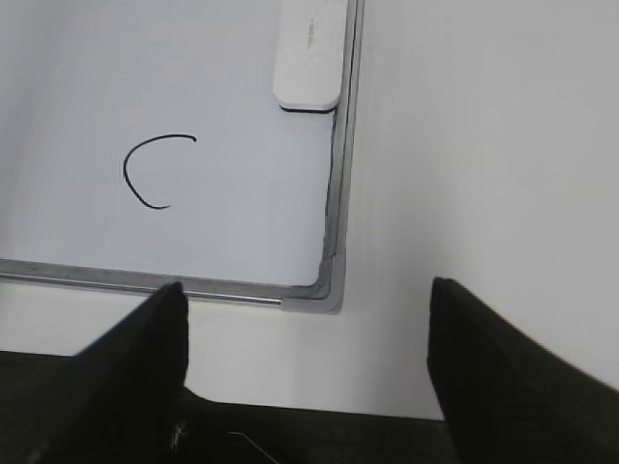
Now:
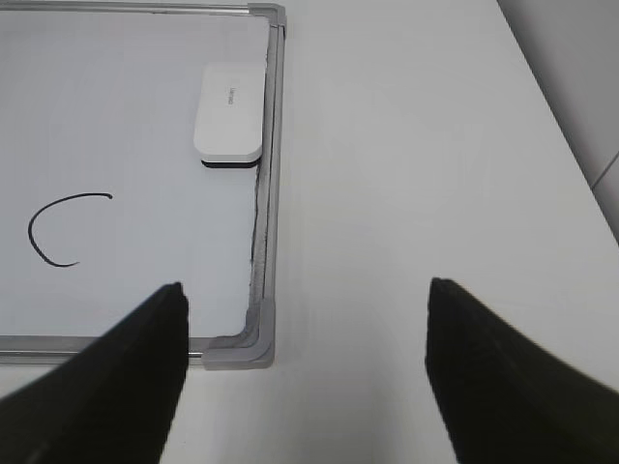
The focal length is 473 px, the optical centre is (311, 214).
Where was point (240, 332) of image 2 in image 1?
[313, 283]
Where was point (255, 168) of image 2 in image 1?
[332, 114]
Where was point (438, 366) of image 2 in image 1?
on the gripper
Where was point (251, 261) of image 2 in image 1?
[325, 215]
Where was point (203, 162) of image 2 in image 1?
[281, 107]
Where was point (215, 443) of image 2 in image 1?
[291, 376]
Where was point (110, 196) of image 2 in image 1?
[194, 139]
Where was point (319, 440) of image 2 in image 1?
[379, 384]
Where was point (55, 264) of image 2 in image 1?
[150, 206]
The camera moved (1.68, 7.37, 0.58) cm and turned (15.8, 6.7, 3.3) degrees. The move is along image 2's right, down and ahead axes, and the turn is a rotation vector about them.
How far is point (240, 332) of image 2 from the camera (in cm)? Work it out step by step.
Match in image 1: (313, 283)
Lens distortion: small
Corrected for the turn = (313, 283) rotated by (-15.8, -6.7, -3.3) degrees = (263, 428)
Parallax in y = 428 - 332 = 96 px
Pixels from centre = 428 - 214 = 214 px
Depth = (focal length * move down - pixels from centre * move ahead) / parallax = (473 * 7.37 - 214 * 0.58) / 96 = (3486.01 - 124.12) / 96 = 3361.89 / 96 = 35.0 cm
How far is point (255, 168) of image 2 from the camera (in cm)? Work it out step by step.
Match in image 1: (332, 114)
Lens distortion: small
Corrected for the turn = (332, 114) rotated by (-15.8, -6.7, -3.3) degrees = (274, 247)
Parallax in y = 247 - 168 = 79 px
Pixels from centre = 247 - 214 = 33 px
Depth = (focal length * move down - pixels from centre * move ahead) / parallax = (473 * 7.37 - 33 * 0.58) / 79 = (3486.01 - 19.14) / 79 = 3466.87 / 79 = 43.9 cm
